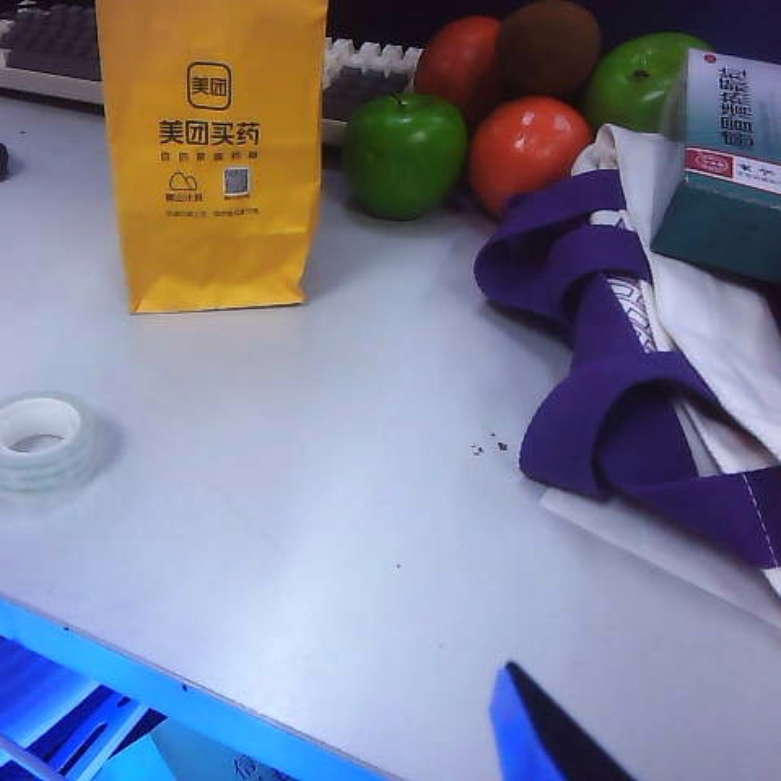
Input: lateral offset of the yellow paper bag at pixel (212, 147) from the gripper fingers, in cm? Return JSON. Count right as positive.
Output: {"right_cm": -3.0}
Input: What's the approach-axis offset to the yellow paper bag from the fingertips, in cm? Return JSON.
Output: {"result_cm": 28.7}
